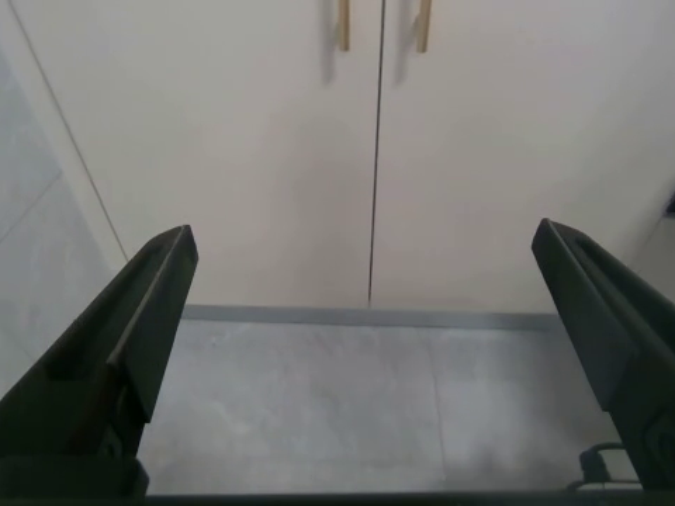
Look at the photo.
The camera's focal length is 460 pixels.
Query: Give me the range from the camera to the spot at pixel (200,205). [m] A rough figure will do.
Result: Close to 0.69m.
Query: Tell me the distance between the camera and the spot at pixel (163,122). [m] A rough figure will do.
Result: Estimated at 0.59m.
Query: How far are the spot at pixel (224,24) and the spot at pixel (648,114) from each other (m)? A rough figure will do.
Result: About 0.51m.
Query: I'd like the distance from the camera to the spot at pixel (402,241). [m] A rough figure will do.
Result: Looks like 0.71m.
Query: How far from the camera would you say the spot at pixel (259,47) is (m)? A rough figure will do.
Result: The camera is 0.52m from the spot at pixel (259,47).
Query: Tell me the distance between the camera and the spot at pixel (528,101). [m] A rough figure will do.
Result: Around 0.55m.
